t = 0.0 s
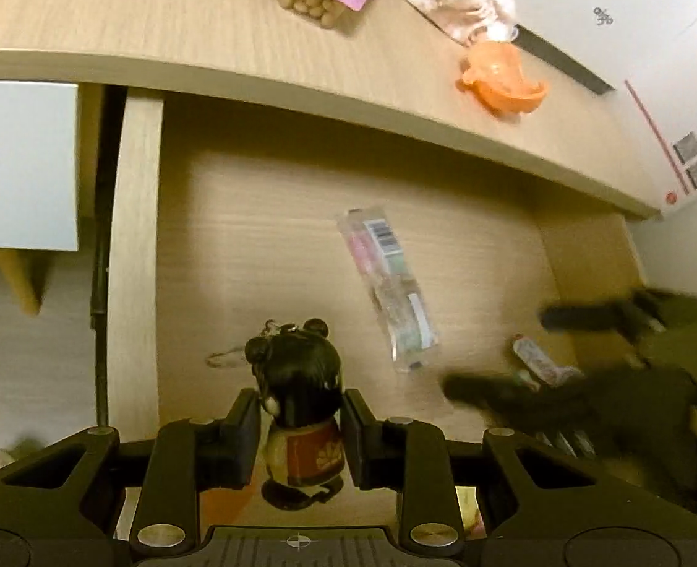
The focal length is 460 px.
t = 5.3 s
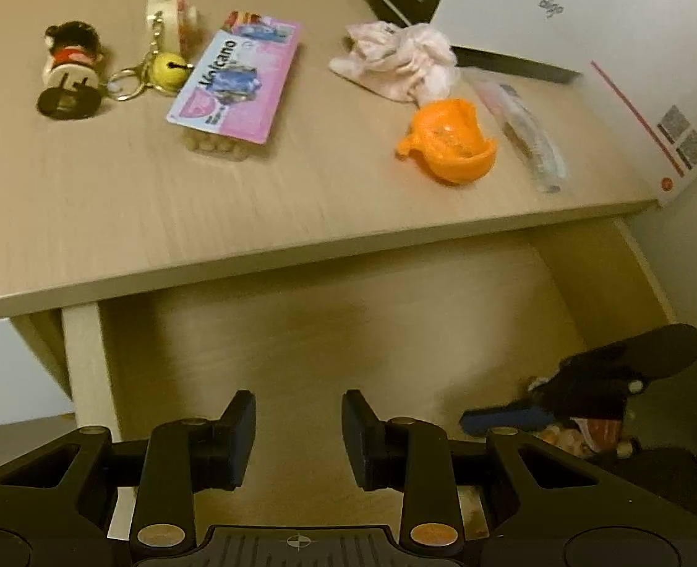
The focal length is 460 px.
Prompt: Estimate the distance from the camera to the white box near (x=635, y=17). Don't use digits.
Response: Thirty-one centimetres.

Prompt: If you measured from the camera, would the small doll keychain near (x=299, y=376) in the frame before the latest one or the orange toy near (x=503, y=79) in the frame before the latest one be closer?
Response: The small doll keychain.

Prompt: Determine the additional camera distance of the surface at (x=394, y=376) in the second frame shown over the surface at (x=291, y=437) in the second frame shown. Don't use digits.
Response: Four centimetres.

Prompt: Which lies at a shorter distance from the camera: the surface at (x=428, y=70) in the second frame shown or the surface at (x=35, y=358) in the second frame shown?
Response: The surface at (x=35, y=358) in the second frame shown.

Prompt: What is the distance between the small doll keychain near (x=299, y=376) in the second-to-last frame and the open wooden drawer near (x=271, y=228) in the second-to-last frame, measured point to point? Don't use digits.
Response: Nineteen centimetres.

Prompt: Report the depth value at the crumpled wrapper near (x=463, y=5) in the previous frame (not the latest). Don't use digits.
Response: Twenty-five centimetres.

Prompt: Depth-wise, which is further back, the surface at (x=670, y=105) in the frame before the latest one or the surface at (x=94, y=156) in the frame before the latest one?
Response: The surface at (x=670, y=105) in the frame before the latest one.

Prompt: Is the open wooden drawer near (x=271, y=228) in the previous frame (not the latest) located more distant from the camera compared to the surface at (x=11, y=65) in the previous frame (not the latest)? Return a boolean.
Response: True

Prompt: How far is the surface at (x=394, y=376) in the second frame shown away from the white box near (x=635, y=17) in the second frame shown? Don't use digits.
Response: Thirty-eight centimetres.

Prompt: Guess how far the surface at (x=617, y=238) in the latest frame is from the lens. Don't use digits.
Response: Thirty-five centimetres.

